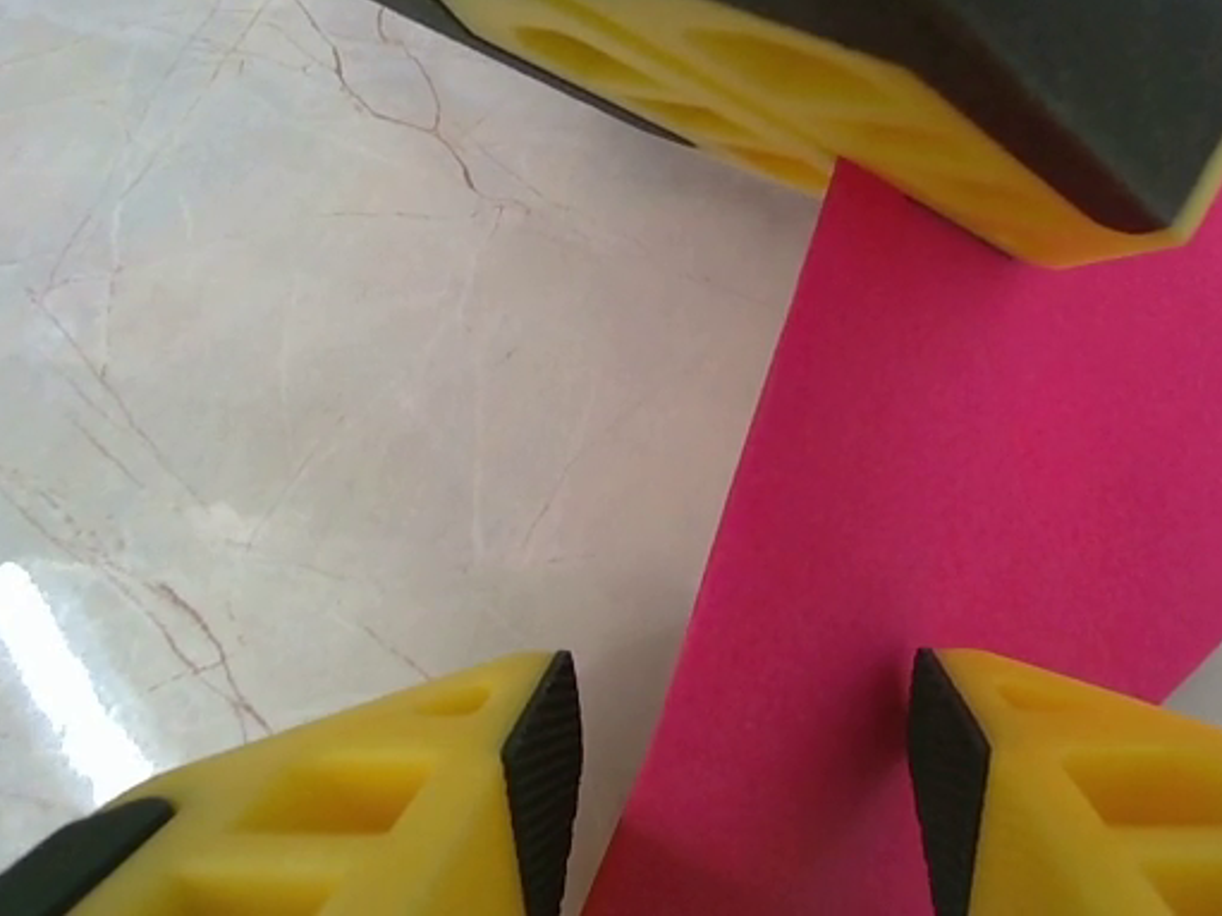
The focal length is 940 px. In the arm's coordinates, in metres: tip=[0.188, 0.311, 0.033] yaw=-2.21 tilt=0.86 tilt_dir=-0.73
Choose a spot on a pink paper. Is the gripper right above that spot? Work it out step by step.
Pink paper: pixel (1062, 472)
Going straight down, the gripper lands at: (744, 700)
Error right in the picture ≈ 0.038 m
Error up in the picture ≈ 0.024 m
Picture right, in the arm's axes = (cos(yaw), sin(yaw)) = (cos(-2.21), sin(-2.21)) = (-0.597, -0.803)
Picture up, in the arm's axes = (-sin(yaw), cos(yaw)) = (0.803, -0.597)
Move = error right × picture right + error up × picture up = 0.038 × (-0.597, -0.803) + 0.024 × (0.803, -0.597) = (-0.003, -0.045) m
Target = tip + move = (0.188, 0.311) + (-0.003, -0.045) = (0.185, 0.266) m
Distance to move = √((-0.003)² + (-0.045)²) = 0.045 m
Lined up (within 0.02 m)? 0.045 ≥ 0.02, so no
